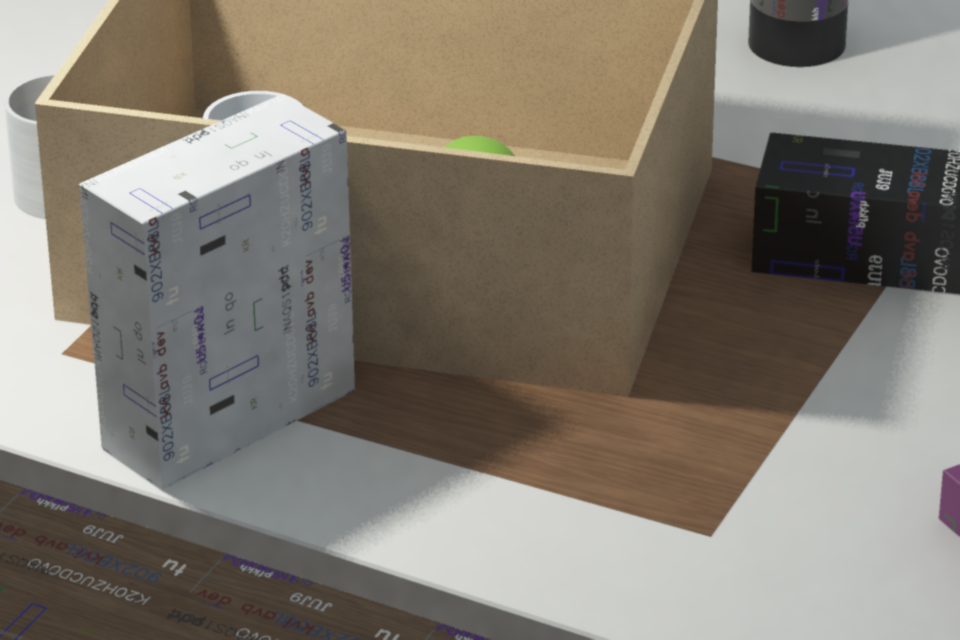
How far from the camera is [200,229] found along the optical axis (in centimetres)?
205.2

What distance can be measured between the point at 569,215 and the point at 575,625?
283mm

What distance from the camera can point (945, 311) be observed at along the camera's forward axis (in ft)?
7.524

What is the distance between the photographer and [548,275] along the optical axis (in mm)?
2172

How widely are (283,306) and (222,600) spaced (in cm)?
102.7

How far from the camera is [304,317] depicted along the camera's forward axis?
7.059 ft

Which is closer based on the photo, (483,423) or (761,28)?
(483,423)

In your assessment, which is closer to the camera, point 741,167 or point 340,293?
point 340,293

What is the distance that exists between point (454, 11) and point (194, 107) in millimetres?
228

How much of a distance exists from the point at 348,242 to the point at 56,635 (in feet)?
3.383

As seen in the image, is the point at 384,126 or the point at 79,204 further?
the point at 384,126

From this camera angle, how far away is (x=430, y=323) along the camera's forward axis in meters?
2.215

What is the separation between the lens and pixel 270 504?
6.934ft

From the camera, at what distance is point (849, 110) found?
2523 millimetres

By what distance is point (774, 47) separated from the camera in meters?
2.576

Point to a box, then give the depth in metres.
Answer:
[219, 288], 2.085 metres

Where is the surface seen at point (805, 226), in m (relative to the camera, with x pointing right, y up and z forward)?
(0.224, 0.064, 2.305)

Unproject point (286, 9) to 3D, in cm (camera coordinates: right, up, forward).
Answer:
(-14.2, 22.8, 245.7)
